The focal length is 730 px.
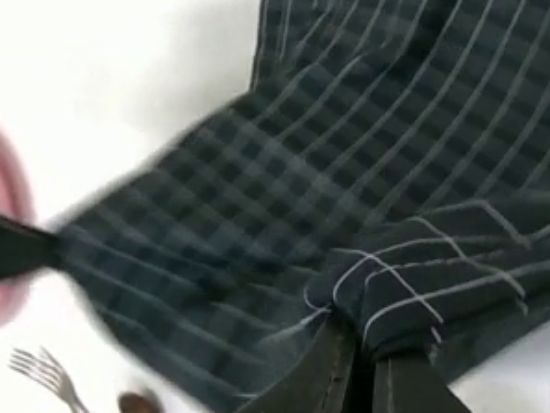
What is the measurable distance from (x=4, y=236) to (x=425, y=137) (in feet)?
0.705

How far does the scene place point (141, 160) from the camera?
0.556 m

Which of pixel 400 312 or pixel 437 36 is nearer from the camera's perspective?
pixel 400 312

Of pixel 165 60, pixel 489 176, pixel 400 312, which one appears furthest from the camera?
pixel 165 60

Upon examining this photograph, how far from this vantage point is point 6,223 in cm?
38.9

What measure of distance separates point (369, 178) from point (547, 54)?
0.353ft

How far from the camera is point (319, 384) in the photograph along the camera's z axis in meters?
0.099

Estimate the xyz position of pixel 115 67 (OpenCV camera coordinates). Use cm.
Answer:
(-11.4, -10.2, 56.6)

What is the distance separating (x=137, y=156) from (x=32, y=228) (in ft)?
0.572

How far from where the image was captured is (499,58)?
350mm

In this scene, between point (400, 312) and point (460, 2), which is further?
point (460, 2)

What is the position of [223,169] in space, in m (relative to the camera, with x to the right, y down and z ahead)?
(-0.027, -0.020, 0.419)

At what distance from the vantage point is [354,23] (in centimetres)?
40.4

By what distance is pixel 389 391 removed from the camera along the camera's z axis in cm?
9.5

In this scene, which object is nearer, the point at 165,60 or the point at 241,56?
the point at 241,56

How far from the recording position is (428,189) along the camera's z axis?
13.92 inches

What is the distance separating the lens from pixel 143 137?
1.813 ft

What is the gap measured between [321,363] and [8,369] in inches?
26.09

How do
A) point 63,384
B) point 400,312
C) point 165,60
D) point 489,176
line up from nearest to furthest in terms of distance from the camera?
point 400,312 → point 489,176 → point 165,60 → point 63,384

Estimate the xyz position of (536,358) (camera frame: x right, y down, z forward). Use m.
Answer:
(0.136, 0.079, 0.361)

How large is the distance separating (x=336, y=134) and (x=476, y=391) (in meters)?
0.161

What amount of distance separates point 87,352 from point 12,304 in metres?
0.111

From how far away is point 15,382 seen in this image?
2.306ft
